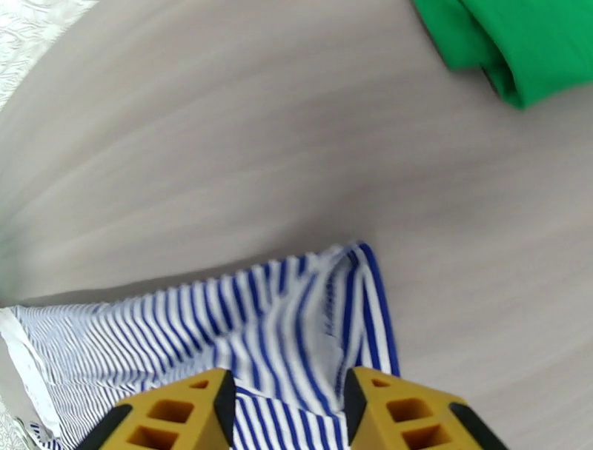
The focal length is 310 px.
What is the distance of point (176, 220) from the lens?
0.563 feet

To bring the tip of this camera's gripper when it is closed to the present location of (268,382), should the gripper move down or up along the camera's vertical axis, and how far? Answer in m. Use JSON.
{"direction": "down", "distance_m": 0.025}

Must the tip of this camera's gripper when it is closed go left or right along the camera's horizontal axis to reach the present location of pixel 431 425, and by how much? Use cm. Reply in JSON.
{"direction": "right", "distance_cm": 2.9}

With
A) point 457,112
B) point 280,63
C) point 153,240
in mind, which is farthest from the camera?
point 153,240

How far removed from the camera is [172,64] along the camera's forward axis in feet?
0.557

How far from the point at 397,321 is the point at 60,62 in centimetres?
37.2

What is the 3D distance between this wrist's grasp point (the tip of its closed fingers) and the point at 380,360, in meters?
0.069

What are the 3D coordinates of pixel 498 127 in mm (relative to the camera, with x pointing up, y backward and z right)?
(51, -126, 103)

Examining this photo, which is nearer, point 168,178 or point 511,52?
point 511,52

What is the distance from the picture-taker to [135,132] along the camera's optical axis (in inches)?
7.01

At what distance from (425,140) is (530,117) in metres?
0.068

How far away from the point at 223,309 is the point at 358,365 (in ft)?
0.250

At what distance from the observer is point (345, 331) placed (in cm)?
14.3

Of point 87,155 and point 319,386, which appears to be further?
point 87,155

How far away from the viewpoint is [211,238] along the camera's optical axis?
0.546ft

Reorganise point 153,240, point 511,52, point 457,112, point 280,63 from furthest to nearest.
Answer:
point 153,240 > point 280,63 > point 457,112 > point 511,52

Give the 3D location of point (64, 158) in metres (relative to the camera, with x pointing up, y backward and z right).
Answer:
(0.059, -0.201, -0.196)

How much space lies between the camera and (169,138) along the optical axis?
171 millimetres

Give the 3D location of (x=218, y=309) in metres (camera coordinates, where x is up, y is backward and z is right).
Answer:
(-0.044, -0.161, -0.042)

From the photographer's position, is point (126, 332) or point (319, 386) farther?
point (126, 332)

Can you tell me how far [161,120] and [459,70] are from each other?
0.176m

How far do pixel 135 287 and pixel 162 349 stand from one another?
0.146ft

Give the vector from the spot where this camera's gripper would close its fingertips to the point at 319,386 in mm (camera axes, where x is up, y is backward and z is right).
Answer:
(-24, -40, 9)

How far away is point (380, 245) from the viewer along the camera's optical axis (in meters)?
0.145

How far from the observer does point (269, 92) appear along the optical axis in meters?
0.155

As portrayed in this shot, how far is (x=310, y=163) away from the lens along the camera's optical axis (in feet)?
0.497

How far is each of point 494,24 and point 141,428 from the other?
20.0cm
